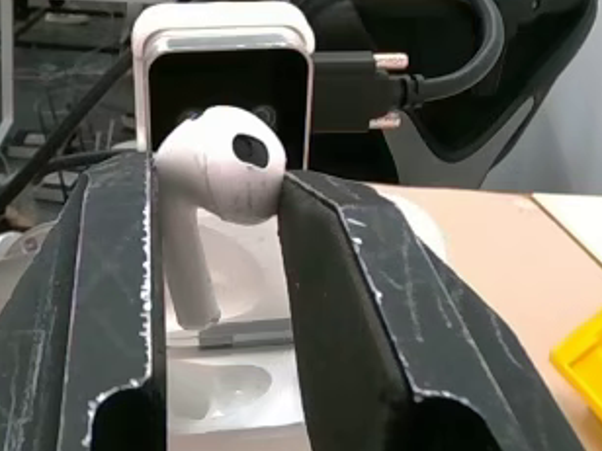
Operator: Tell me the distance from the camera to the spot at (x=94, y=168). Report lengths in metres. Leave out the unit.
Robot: 0.084
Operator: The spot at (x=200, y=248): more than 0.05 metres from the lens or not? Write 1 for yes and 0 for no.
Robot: 1
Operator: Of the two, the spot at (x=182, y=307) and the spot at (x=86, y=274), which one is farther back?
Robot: spot at (x=182, y=307)
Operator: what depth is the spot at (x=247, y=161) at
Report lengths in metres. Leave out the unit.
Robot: 0.104
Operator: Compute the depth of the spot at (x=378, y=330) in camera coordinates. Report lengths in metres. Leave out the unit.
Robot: 0.068
